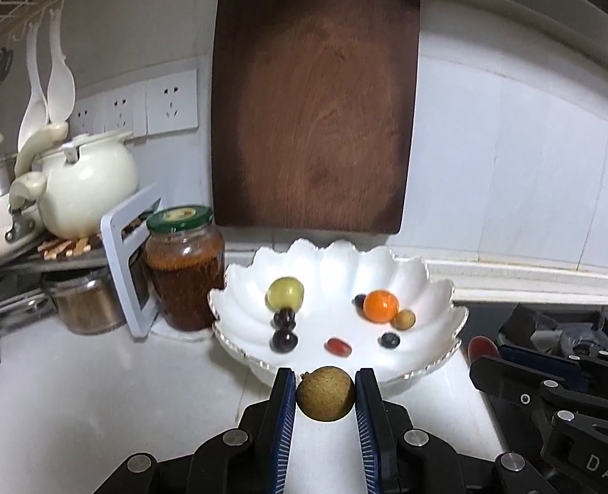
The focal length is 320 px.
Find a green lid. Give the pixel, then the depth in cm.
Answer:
(180, 220), 34.3 cm

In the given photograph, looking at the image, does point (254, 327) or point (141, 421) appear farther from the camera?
point (254, 327)

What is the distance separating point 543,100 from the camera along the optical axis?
36.4cm

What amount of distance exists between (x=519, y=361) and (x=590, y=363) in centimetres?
4.2

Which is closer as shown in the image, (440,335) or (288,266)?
(440,335)

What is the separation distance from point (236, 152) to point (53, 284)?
0.300 metres

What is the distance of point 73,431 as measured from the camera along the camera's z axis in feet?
0.743

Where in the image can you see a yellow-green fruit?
(284, 292)

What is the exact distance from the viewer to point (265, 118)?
0.398m

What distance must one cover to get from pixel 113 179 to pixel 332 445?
0.393 meters

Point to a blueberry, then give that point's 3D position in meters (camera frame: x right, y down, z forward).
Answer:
(390,341), at (0.097, 0.104, 0.341)

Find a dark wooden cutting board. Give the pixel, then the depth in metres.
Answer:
[316,103], 0.386 metres

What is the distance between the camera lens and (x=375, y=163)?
408 millimetres

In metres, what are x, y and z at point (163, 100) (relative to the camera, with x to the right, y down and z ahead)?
(-0.208, -0.224, 0.411)

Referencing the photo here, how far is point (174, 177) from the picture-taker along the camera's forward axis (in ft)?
1.527

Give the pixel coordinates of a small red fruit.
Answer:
(337,346)

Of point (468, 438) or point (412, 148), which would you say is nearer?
point (468, 438)

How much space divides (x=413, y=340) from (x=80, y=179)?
1.469 ft

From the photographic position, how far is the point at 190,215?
1.172 feet

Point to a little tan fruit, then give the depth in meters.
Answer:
[403, 318], 0.368 meters

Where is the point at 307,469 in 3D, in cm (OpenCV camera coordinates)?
(0.0, 17.9, 21.6)

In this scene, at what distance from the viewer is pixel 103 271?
34.9cm

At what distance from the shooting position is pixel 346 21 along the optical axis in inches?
13.33
